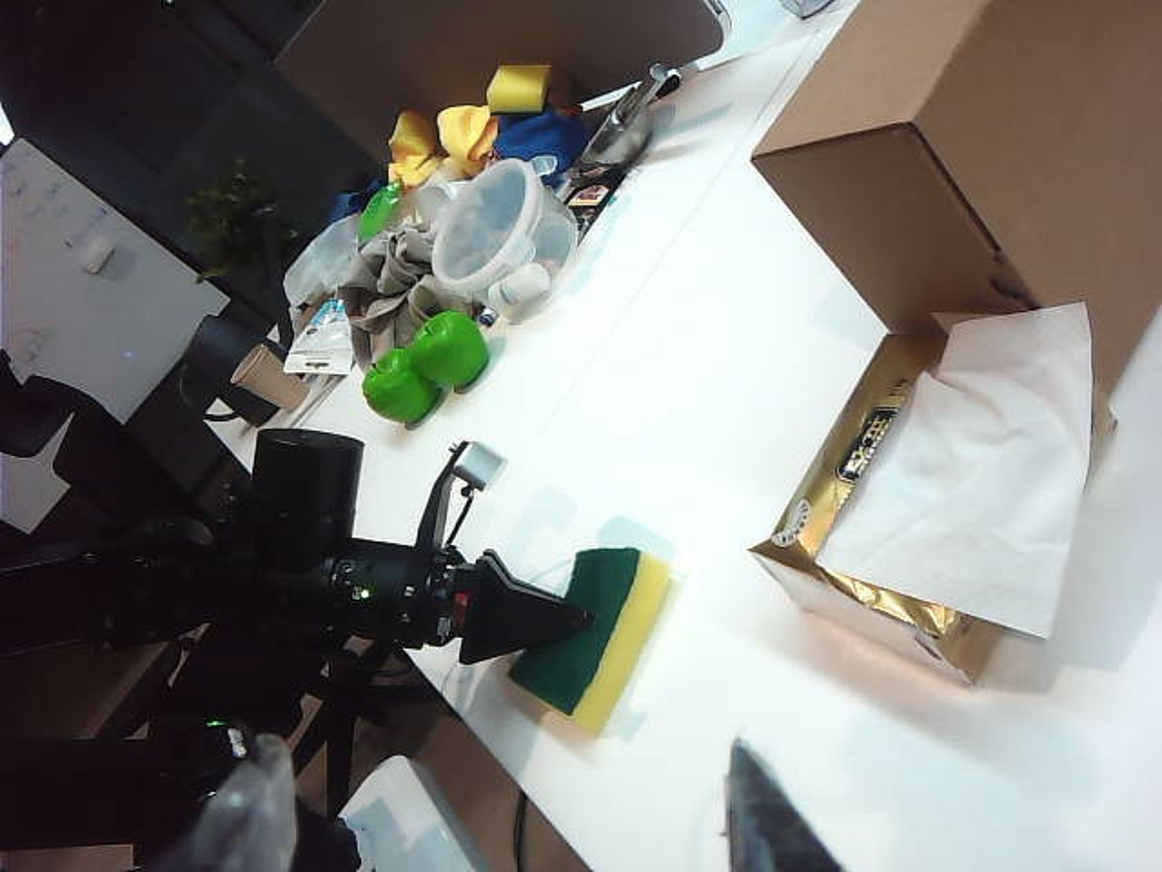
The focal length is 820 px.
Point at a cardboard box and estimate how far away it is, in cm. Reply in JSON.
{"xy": [966, 146], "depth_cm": 29.9}
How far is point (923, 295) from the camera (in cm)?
37.1
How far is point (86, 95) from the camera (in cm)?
331.8
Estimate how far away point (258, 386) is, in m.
1.368
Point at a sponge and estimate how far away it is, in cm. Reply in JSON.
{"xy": [578, 673], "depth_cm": 48.7}
